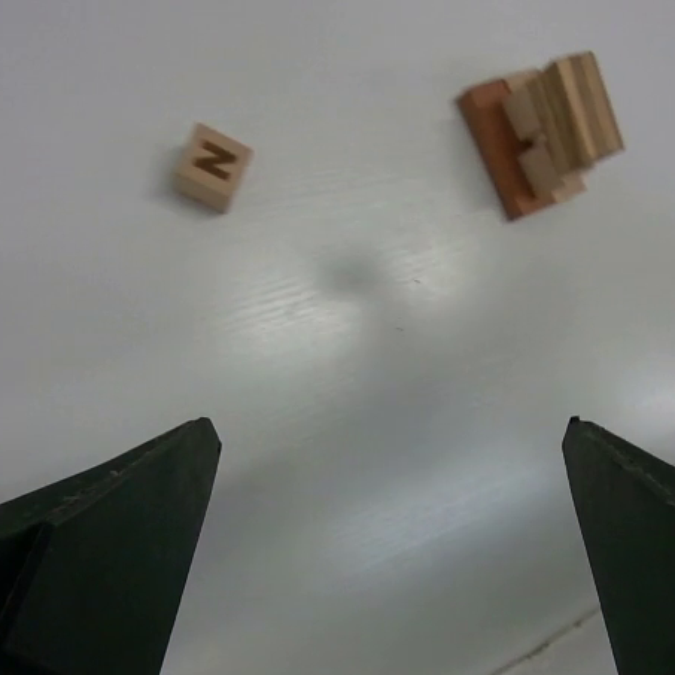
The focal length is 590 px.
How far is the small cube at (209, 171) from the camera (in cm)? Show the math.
Physical size ≈ 3.5 cm
Edge pixels: (197, 198), (225, 136)
Size in the image = √((225 - 197)² + (198 - 136)²) = 68 px
Depth = focal length × physical size / size in the image = 590 × 3.5 / 68 = 30.4 cm
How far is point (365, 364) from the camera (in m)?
0.351
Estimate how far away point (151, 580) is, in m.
0.111
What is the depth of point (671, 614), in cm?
8.8
